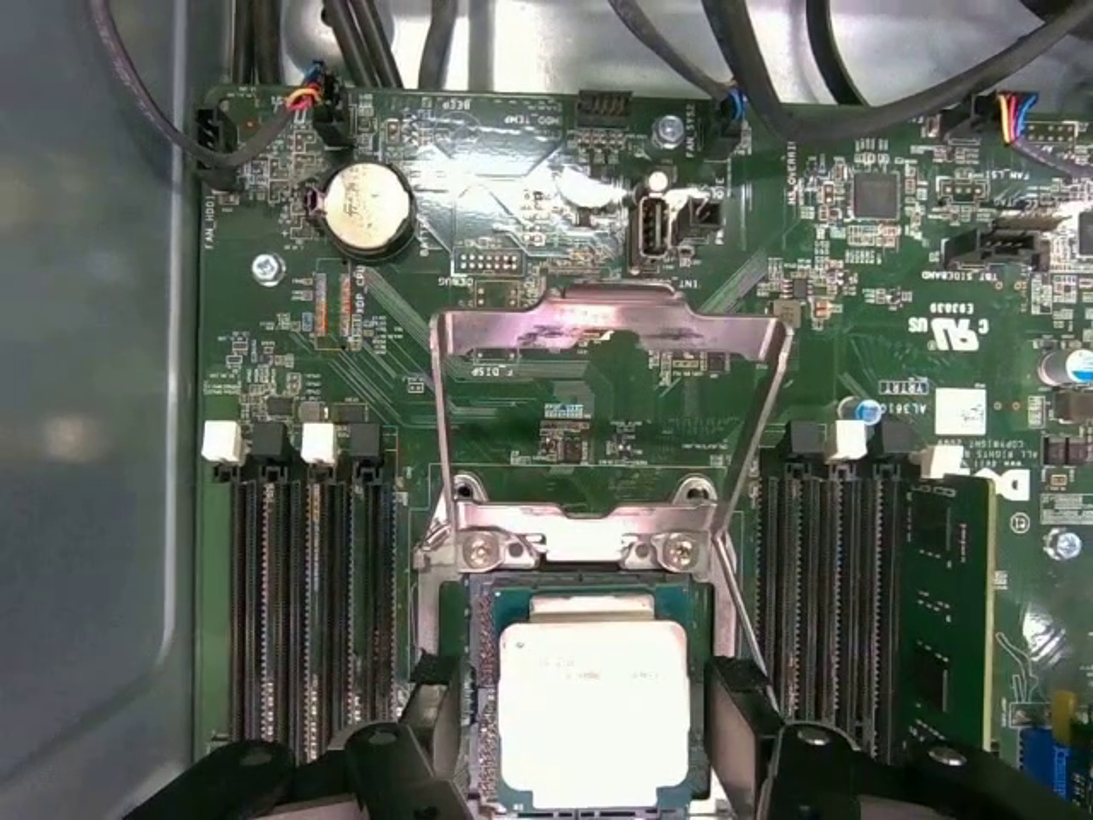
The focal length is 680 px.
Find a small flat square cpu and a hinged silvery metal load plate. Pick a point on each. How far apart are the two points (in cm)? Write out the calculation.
Small flat square cpu: pixel (593, 708), depth ≈ 15.2 cm
Hinged silvery metal load plate: pixel (581, 318), depth ≈ 16.2 cm
Offset in the image plane ≈ 8.9 cm
Depth offset = 16.2 - 15.2 = 1.0 cm
Straight-line distance = sqrt(offset in the image plane^2 + depth offset^2) = sqrt(8.9^2 + 1.0^2) = 9.0 cm
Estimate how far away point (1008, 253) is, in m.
0.16
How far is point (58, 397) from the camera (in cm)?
11.5
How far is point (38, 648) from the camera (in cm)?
11.1
